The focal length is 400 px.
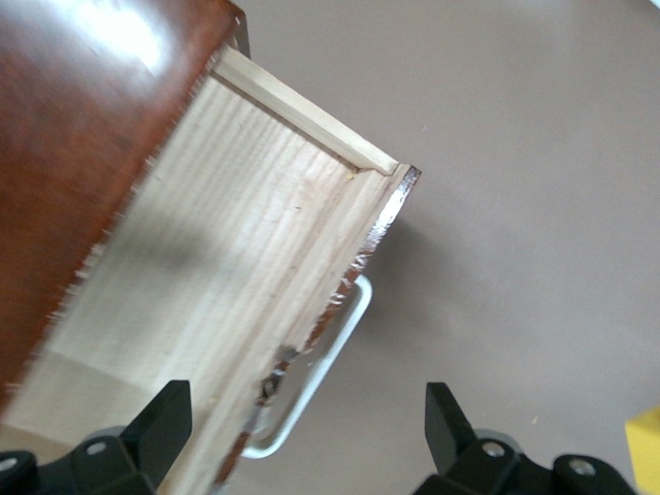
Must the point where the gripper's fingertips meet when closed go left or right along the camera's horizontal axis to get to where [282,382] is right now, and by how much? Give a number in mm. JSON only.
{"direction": "left", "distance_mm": 29}

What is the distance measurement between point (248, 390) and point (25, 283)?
15.1 cm

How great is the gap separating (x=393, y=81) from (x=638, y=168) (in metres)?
0.33

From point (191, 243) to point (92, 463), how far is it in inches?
8.34

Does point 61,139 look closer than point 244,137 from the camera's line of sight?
Yes

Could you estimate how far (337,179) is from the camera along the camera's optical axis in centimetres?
31.2

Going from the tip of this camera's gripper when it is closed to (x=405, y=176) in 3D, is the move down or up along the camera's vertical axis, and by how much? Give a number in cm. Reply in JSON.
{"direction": "up", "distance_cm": 10.9}

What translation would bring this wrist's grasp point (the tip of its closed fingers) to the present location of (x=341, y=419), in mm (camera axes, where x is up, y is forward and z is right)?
(-139, 316, 21)

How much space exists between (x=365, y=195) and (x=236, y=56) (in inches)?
4.62

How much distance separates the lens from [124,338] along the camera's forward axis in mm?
303

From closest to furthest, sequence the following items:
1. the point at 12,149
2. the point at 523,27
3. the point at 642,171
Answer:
1. the point at 12,149
2. the point at 523,27
3. the point at 642,171

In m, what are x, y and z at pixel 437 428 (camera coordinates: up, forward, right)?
(-0.059, 0.132, 0.035)

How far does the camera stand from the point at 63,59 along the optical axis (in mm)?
189

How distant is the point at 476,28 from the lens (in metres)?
0.43

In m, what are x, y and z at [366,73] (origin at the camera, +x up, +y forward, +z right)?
(0.187, 0.418, 0.035)

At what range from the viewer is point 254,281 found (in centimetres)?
31.5

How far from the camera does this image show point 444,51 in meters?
0.43

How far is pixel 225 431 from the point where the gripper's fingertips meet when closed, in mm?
143

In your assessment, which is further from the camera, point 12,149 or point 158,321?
point 158,321

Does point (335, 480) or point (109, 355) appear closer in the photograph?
point (109, 355)

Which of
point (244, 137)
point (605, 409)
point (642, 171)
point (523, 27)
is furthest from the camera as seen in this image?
point (605, 409)

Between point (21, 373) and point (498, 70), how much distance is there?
495mm

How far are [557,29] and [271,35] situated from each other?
317 millimetres

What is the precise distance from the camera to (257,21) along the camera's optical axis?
392 mm

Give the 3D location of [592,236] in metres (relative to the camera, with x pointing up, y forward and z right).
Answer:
(0.019, 0.495, 0.324)

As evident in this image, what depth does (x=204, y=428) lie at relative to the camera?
29.9cm

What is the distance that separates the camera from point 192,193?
0.29 meters
